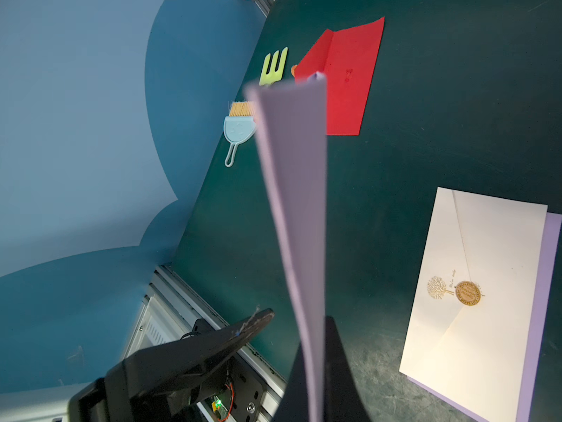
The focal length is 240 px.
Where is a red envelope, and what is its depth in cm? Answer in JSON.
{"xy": [343, 53], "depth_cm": 47.4}
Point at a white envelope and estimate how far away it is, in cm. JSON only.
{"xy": [465, 346], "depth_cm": 27.0}
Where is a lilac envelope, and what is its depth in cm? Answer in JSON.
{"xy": [554, 218], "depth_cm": 26.1}
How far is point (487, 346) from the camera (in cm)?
26.1
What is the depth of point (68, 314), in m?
0.49
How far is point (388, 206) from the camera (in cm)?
35.4
